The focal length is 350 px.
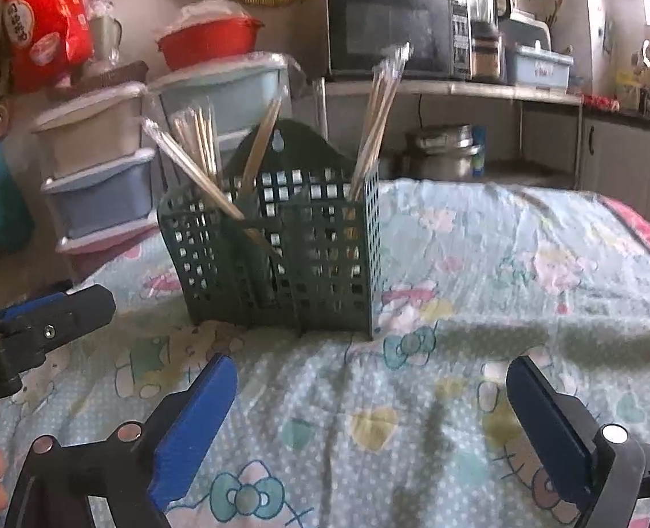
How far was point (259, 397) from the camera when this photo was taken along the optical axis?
217 millimetres

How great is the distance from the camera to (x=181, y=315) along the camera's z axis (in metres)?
0.319

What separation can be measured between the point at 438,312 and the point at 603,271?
8.03 inches

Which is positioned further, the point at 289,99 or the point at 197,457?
the point at 289,99

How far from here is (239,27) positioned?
0.701 meters

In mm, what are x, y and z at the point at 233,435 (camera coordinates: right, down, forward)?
(-58, 103, 191)

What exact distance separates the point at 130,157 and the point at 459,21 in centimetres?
98.4

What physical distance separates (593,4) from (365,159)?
1923 mm

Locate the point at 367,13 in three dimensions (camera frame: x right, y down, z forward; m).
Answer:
(0.086, -0.643, 0.733)

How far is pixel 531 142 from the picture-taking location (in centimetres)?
141.5

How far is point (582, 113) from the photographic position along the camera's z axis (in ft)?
3.549

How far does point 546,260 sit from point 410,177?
821 millimetres

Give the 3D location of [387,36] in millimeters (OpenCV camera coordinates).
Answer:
(147, -602, 778)

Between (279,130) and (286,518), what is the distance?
279mm

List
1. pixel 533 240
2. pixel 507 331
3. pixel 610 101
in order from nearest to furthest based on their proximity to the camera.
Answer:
pixel 507 331, pixel 533 240, pixel 610 101

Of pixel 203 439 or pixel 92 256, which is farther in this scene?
pixel 92 256

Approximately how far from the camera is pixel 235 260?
26.9 cm

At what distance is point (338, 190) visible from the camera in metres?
0.292

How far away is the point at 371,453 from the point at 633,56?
182.0cm

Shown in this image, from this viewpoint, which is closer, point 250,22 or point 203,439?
point 203,439

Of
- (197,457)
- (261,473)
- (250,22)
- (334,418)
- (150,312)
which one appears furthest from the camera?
(250,22)

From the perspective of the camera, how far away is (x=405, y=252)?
380mm

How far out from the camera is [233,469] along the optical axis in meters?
0.168
